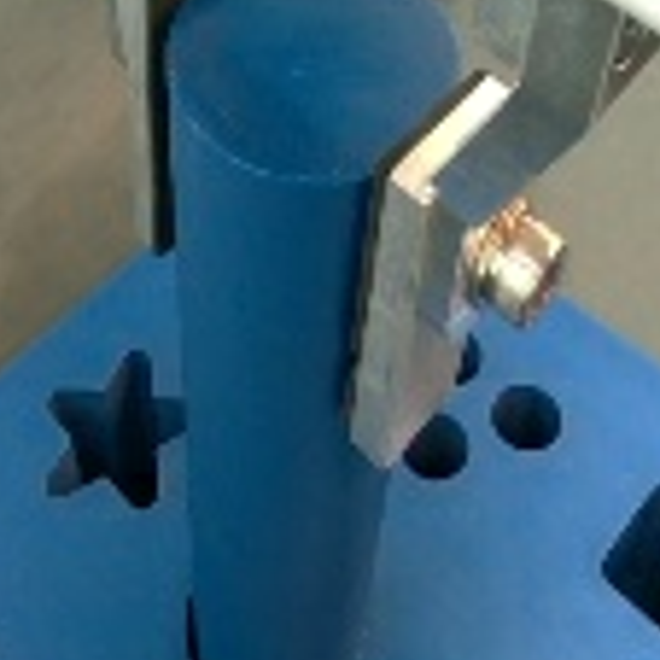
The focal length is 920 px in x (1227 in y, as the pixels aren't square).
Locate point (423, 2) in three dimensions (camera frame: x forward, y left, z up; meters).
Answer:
(0.140, -0.013, 0.035)

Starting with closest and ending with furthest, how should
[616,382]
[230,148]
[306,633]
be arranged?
[230,148]
[306,633]
[616,382]

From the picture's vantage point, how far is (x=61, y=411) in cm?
26.6

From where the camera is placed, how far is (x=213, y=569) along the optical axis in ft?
0.577

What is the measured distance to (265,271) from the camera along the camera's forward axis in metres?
0.127

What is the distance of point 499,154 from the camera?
116 mm

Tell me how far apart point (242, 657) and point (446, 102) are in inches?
3.97

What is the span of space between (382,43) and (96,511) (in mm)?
141

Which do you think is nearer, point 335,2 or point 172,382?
point 335,2

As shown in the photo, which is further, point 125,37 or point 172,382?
point 172,382

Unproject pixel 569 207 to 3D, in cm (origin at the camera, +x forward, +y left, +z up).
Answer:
(38.6, -9.5, 3.6)

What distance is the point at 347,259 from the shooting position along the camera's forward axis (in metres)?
0.128

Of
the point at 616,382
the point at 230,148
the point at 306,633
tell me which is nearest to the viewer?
the point at 230,148

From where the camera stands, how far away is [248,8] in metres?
0.136

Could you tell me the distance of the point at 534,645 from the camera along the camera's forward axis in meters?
0.215

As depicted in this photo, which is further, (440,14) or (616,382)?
(616,382)

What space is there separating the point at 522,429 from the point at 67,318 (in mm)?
139

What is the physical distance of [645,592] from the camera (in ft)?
0.847

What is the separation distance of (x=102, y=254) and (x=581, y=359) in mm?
183

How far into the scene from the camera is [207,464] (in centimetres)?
15.8

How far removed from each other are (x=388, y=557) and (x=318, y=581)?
0.062 m

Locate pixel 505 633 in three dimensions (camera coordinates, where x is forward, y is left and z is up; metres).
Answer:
(0.217, -0.041, -0.054)
